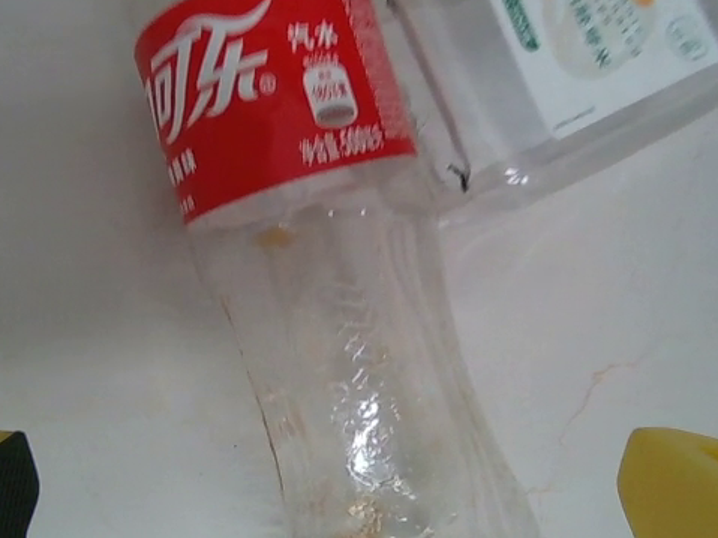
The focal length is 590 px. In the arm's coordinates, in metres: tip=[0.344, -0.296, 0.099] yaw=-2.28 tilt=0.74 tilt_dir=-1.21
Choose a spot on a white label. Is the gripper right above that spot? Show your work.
White label: at (603, 20)
Where the gripper would land: (211, 414)
Error right in the image ≈ 0.102 m
Error up in the image ≈ 0.113 m
Image right, in the arm's axes = (cos(yaw), sin(yaw)) = (cos(-2.28), sin(-2.28)) = (-0.651, -0.759)
Image up, in the arm's axes = (-sin(yaw), cos(yaw)) = (0.759, -0.651)
Move = error right · image right + error up · image up = 0.102 · (-0.651, -0.759) + 0.113 · (0.759, -0.651) = (0.019, -0.151) m
New position = tip + move = (0.344, -0.296) + (0.019, -0.151) = (0.363, -0.447) m
Distance to move = √(0.019² + (-0.151)²) = 0.152 m
Lined up (within 0.02 m)? 0.152 ≥ 0.02, so no
